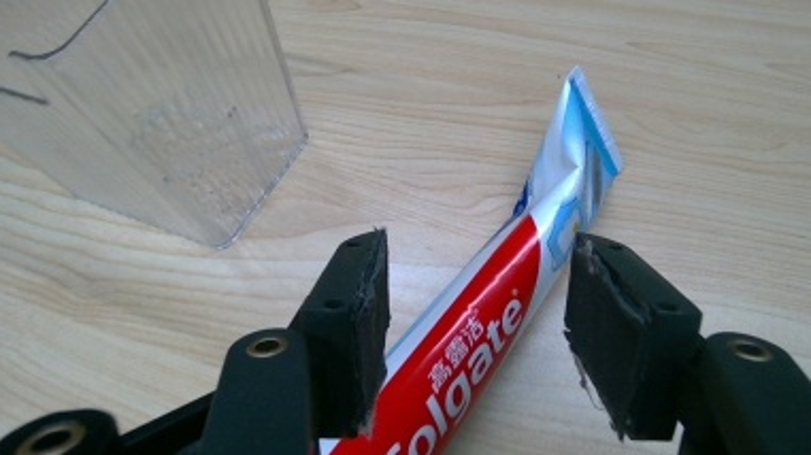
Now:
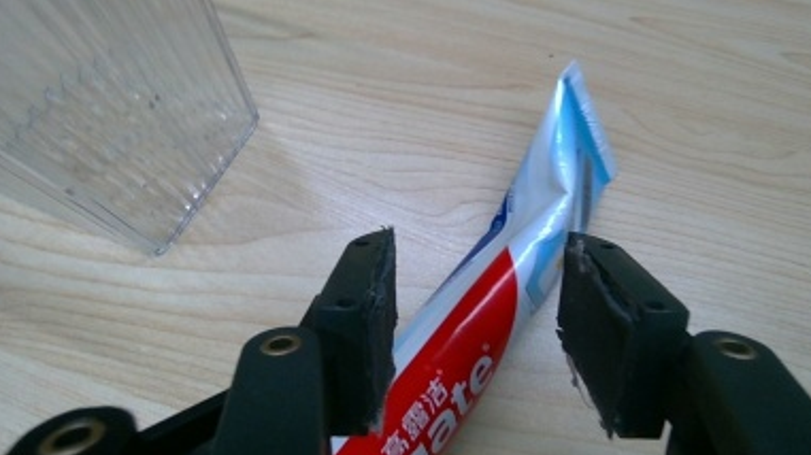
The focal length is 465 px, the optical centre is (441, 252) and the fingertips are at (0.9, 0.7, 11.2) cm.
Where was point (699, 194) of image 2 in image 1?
[699, 181]
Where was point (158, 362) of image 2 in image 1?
[225, 335]
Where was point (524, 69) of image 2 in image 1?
[536, 88]
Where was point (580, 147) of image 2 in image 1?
[588, 139]
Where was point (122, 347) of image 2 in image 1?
[194, 324]
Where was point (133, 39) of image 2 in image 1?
[203, 80]
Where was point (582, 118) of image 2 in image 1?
[588, 114]
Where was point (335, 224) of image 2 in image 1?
[376, 218]
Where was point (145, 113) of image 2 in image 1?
[213, 137]
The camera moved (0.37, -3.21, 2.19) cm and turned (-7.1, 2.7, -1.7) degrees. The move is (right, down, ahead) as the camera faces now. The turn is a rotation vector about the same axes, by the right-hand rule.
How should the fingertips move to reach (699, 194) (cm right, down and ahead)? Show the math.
In image 1: (699, 181)
Lens distortion: small
Without the rotation = (699, 181) rotated by (7.1, -2.7, 1.7) degrees = (680, 131)
Disparity in y = 131 − 194 = -63 px
Pixels from centre = 131 − 252 = -121 px
Depth = (focal length × move down − pixels from centre × move ahead) / disparity = (465 × (-3.21) − (-121) × 2.19) / (-63) = (-1492.65 − (-264.99)) / (-63) = -1227.66 / (-63) = 19.5 cm
Right of the camera = (x − centre x) × depth / focal length = (699 − 441) × 19.5 / 465 = 10.8 cm
Down from the camera = (y − centre y) × depth / focal length = (194 − 252) × 19.5 / 465 = -2.4 cm
Offset = (right, down, depth) − fingertips = (10.8, -2.4, 19.5) − (0.9, 0.7, 11.2) = (9.9, -3.1, 8.3) cm
Would the fingertips close on that exact spot? no
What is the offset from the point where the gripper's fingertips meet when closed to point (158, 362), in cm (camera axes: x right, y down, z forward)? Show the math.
In image 1: (225, 335)
Lens distortion: small
Without the rotation = (225, 335) rotated by (7.1, -2.7, 1.7) degrees = (199, 271)
Disparity in y = 271 − 362 = -91 px
Pixels from centre = 271 − 252 = 19 px
Depth = (focal length × move down − pixels from centre × move ahead) / disparity = (465 × (-3.21) − 19 × 2.19) / (-91) = (-1492.65 − 41.61) / (-91) = -1534.26 / (-91) = 16.9 cm
Right of the camera ≈ -10.5 cm
Down from the camera ≈ 4.0 cm
Offset = (right, down, depth) − fingertips = (-10.5, 4.0, 16.9) − (0.9, 0.7, 11.2) = (-11.4, 3.3, 5.7) cm
Would the fingertips close on that exact spot? no
